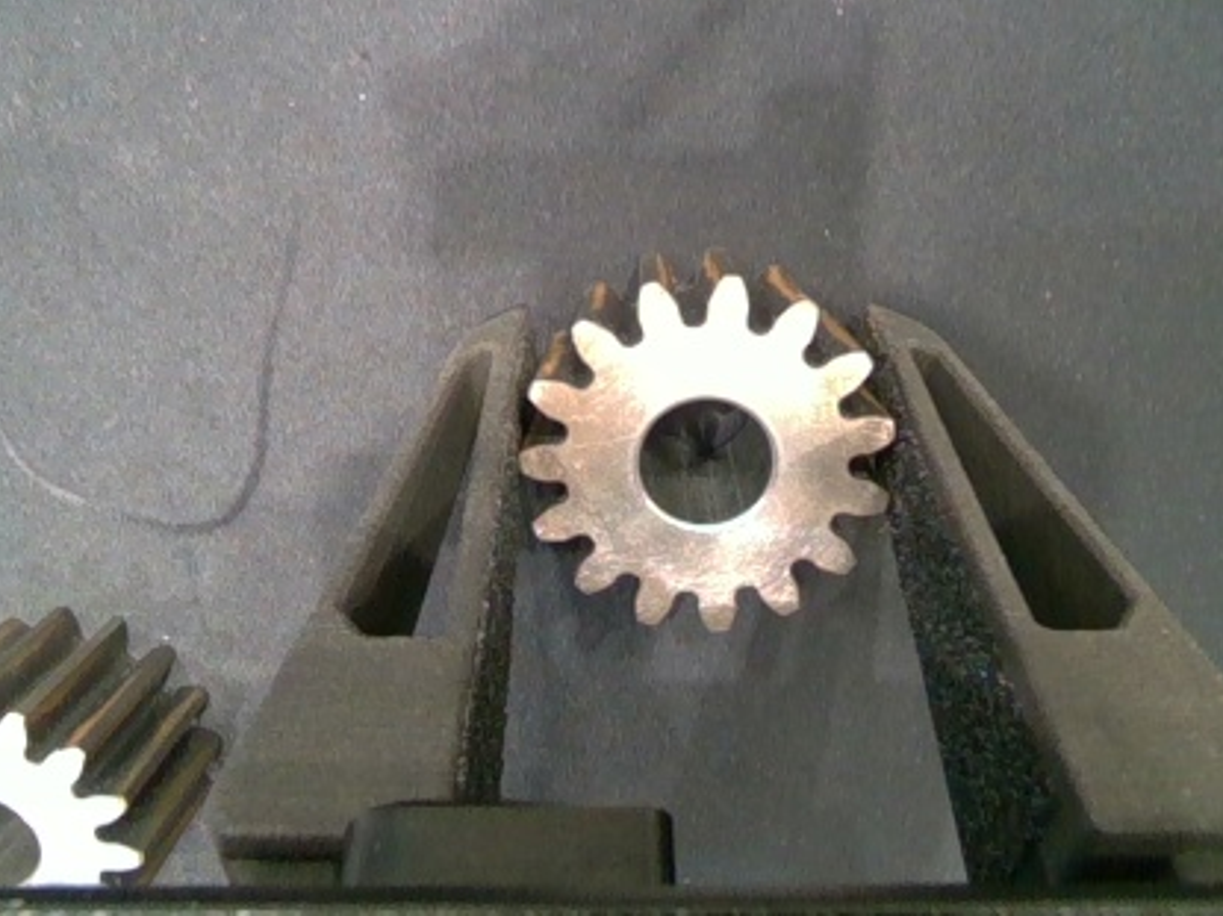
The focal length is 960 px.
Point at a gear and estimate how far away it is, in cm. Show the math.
Position in the image: (717, 384)
Opposite edges: (693, 597), (723, 263)
Span in the image = √((723 - 693)² + (597 - 263)²) = 335 px
True span ≈ 3.9 cm
Depth = focal length · true span / span in the image = 960 · 3.9 / 335 = 11.2 cm
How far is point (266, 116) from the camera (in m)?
0.123
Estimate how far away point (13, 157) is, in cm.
12.6
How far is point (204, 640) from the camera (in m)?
0.145
